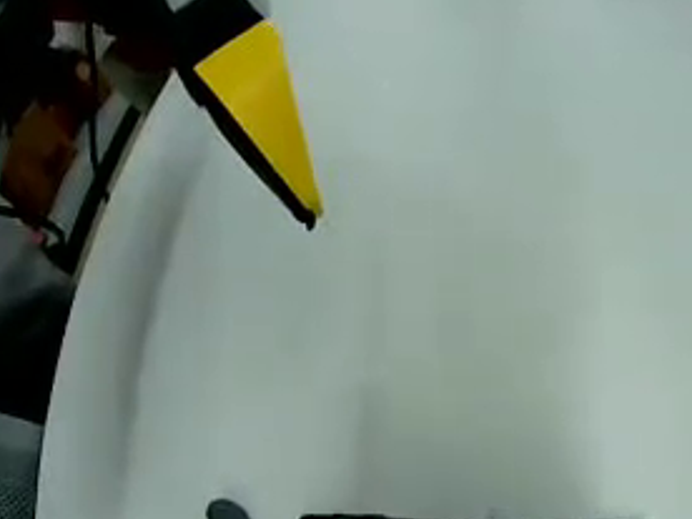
What's the distance from my viewpoint to the spot at (450, 6)?
about 0.340 metres
Depth to the spot at (462, 86), please.
about 0.290 metres
distance the spot at (462, 86) and the spot at (231, 487)
about 0.238 metres
I need to know which of the spot at (231, 487) and the spot at (590, 68) is farther from the camera.
the spot at (590, 68)
Checking: how far is the spot at (221, 83) from my camera right now?
about 0.118 metres
More than 0.3 metres between the camera and the spot at (259, 477)?
no
From where this photo was taken, how far away is the spot at (309, 124)?
about 0.312 metres
